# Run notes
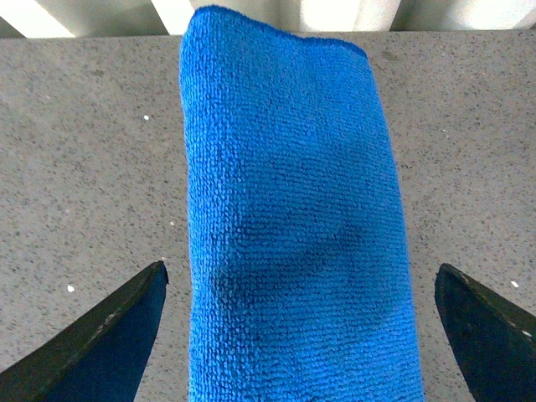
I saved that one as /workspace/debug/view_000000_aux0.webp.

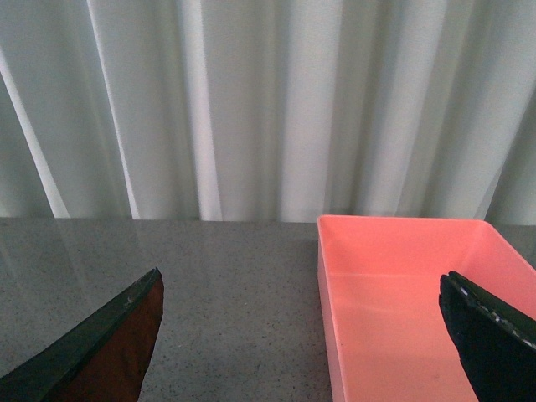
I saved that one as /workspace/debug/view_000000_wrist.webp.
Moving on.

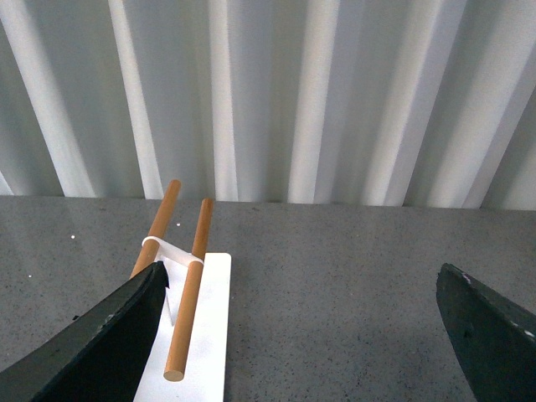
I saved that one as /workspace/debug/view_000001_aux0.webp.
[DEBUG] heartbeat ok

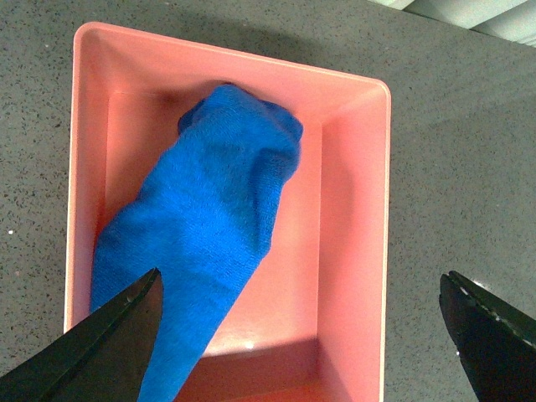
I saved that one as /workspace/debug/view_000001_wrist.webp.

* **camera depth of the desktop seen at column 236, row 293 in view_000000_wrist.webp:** 50 centimeters
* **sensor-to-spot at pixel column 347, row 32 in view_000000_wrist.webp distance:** 51 centimeters
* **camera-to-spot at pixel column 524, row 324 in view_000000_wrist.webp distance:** 7 centimeters
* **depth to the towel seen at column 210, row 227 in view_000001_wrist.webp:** 25 centimeters
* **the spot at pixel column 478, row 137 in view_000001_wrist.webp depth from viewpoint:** 49 centimeters
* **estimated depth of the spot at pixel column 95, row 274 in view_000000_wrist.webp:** 53 centimeters
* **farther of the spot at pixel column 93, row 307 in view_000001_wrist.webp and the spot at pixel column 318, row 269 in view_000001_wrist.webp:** The spot at pixel column 318, row 269 in view_000001_wrist.webp
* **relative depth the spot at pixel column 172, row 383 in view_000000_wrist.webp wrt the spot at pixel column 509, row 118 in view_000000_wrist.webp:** -16 centimeters
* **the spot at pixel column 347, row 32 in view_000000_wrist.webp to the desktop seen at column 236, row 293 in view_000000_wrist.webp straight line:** 43 centimeters
